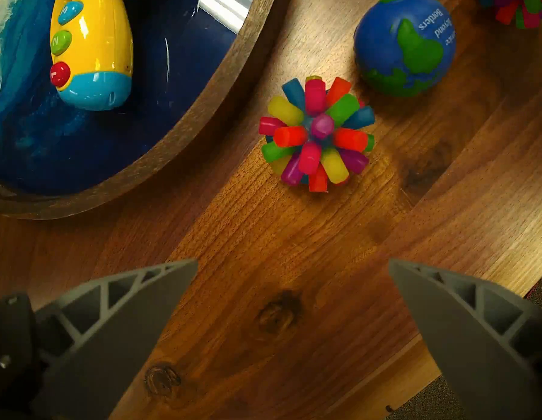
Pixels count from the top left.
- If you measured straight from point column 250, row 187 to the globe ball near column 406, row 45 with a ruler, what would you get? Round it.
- Estimated: 15 centimeters.
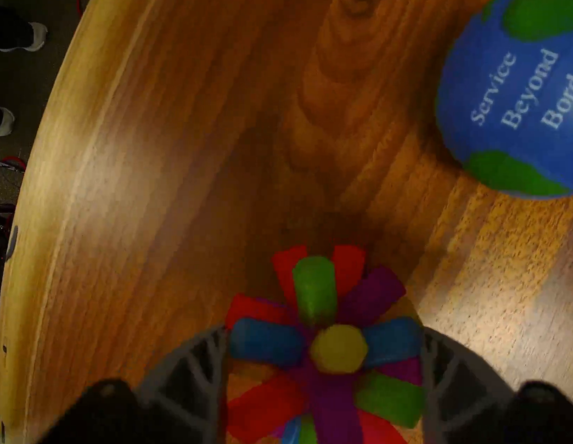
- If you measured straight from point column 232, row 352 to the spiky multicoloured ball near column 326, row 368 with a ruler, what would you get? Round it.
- Estimated: 3 centimeters.
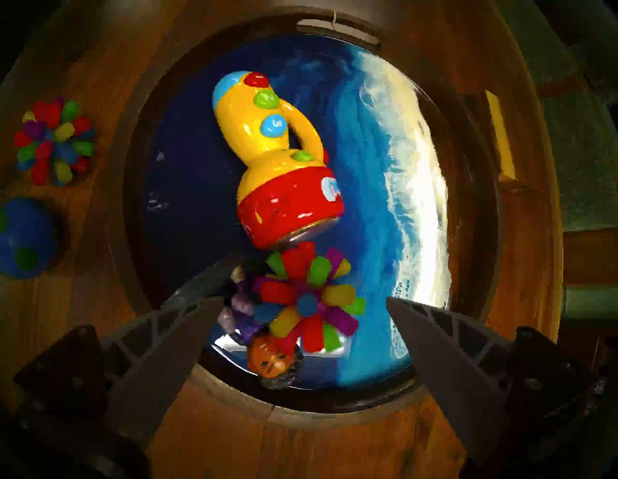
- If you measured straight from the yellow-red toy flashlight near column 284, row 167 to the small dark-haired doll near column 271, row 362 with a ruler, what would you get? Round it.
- Estimated: 13 centimeters.
